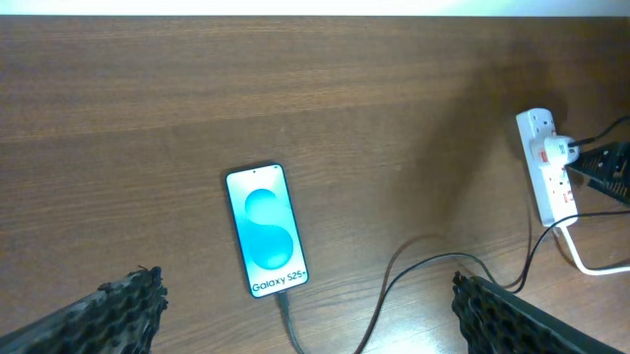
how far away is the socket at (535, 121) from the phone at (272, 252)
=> 50.0 centimetres
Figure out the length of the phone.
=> 15.9 centimetres
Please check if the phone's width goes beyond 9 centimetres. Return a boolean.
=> false
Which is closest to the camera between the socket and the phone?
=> the phone
